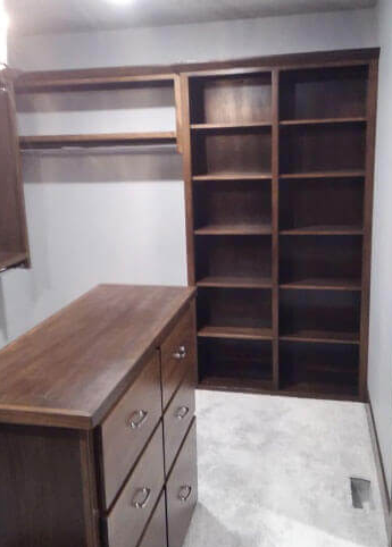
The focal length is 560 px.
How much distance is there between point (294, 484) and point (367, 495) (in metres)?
0.29

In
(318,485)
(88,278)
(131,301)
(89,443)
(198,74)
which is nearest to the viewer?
(89,443)

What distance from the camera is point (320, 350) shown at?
330 centimetres

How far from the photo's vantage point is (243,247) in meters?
3.23

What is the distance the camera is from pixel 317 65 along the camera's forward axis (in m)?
2.71

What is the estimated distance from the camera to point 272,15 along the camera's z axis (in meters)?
2.86

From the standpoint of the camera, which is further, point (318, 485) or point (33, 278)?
point (33, 278)

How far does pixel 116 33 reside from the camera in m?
3.06

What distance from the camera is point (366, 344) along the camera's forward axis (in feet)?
9.73

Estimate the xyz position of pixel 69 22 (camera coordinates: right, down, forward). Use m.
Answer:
(-0.64, -1.28, 2.80)

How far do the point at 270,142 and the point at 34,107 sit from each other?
4.61ft

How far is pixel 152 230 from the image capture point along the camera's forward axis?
329 centimetres

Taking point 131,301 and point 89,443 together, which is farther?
point 131,301

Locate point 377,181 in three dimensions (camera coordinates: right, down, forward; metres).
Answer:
(0.86, -0.44, 2.65)

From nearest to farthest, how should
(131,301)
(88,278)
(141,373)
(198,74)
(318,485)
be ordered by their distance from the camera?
1. (141,373)
2. (131,301)
3. (318,485)
4. (198,74)
5. (88,278)

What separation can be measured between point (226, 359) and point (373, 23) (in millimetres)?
2016

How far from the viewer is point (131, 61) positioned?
3.07 m

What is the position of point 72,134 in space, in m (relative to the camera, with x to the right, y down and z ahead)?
(-0.73, -0.82, 3.25)

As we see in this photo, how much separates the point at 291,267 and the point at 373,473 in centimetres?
119

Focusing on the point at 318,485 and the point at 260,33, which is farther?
the point at 260,33

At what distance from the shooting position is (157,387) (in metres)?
1.61

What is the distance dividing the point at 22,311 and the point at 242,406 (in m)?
1.54

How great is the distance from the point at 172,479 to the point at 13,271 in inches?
83.1
